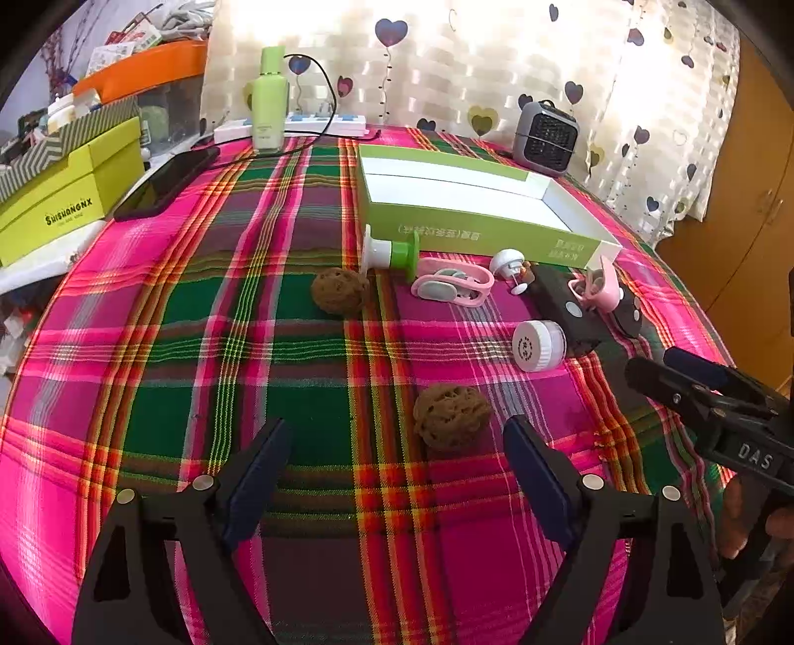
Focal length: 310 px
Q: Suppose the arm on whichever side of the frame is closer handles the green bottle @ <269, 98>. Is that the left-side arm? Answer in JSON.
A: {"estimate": "yes"}
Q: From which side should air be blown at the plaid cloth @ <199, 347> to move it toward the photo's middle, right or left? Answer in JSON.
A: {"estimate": "left"}
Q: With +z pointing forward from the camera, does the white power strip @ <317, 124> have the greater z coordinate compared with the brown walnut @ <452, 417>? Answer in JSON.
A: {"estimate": "yes"}
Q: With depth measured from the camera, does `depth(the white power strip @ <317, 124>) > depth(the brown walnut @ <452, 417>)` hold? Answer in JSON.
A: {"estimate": "yes"}
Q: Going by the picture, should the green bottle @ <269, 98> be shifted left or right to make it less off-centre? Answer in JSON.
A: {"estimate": "right"}
